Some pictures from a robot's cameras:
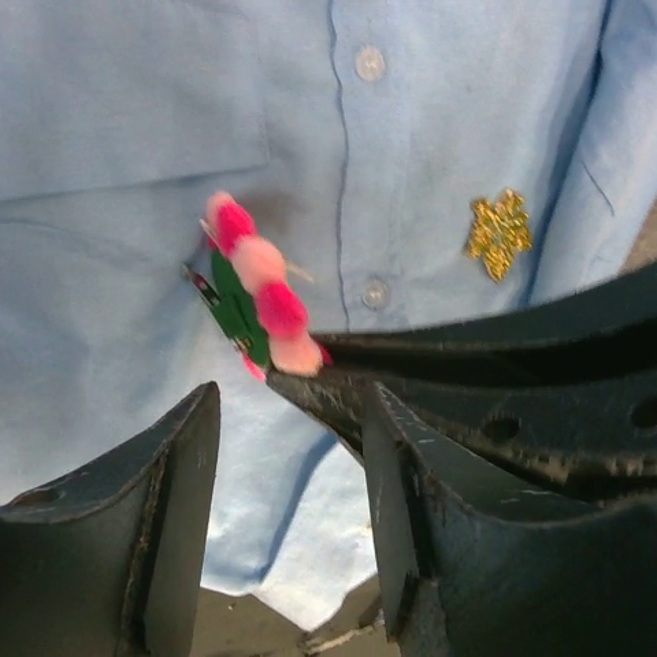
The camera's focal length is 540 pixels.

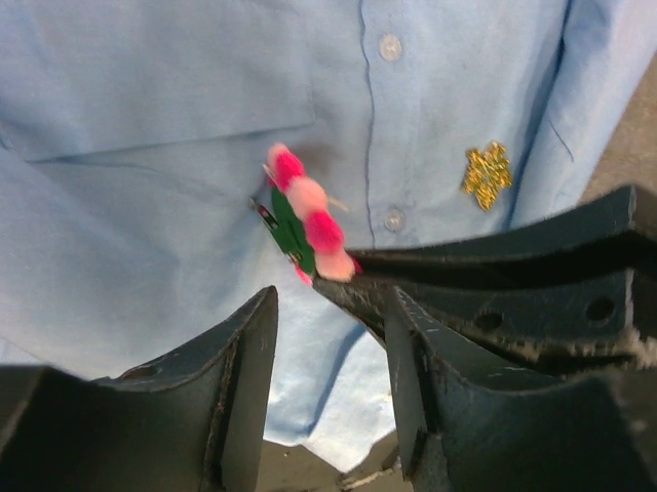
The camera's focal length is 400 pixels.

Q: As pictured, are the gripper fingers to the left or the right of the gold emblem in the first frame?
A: left
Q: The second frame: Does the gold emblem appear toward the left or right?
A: right
